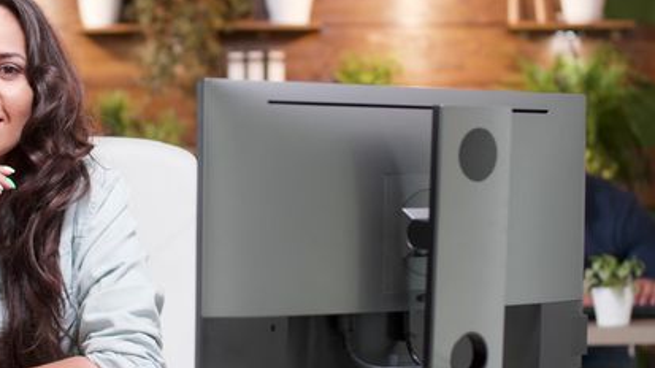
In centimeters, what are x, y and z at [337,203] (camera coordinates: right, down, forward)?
(1, 2, 203)

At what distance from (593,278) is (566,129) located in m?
2.14

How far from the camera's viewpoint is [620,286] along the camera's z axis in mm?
4311

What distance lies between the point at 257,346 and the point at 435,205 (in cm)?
27

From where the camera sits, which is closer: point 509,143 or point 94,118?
point 509,143

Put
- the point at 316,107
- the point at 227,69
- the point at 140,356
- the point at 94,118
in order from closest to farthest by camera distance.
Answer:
the point at 316,107, the point at 140,356, the point at 94,118, the point at 227,69

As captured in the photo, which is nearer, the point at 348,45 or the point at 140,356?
the point at 140,356

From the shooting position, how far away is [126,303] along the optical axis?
2579 millimetres

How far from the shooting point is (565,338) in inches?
89.8

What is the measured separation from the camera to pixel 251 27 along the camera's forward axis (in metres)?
6.64

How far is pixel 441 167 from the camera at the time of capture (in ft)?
6.65

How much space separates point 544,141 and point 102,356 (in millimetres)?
746

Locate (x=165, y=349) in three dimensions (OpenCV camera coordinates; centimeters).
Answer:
(-28, 29, 293)

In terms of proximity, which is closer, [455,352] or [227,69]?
[455,352]

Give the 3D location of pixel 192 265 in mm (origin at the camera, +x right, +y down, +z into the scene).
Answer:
(-239, 145, 2967)

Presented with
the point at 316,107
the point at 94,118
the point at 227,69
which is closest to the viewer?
the point at 316,107

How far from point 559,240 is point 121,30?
465 centimetres

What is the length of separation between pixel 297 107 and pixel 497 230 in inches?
12.0

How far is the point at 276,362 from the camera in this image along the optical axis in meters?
2.03

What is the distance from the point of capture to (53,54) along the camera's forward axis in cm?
275

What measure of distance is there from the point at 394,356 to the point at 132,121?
181 inches

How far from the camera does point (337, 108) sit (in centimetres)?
203

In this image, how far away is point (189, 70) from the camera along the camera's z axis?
6.58m
